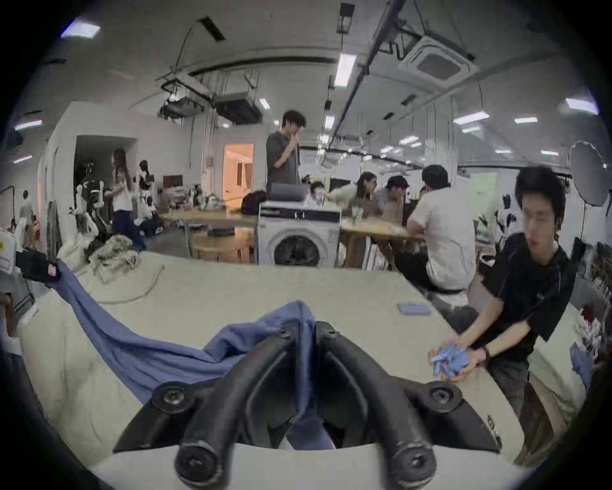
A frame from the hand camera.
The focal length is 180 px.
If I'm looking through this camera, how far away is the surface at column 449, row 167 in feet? around 14.7 ft
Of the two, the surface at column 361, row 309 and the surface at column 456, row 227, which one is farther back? the surface at column 456, row 227
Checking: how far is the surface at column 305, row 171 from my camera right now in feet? around 24.4 ft
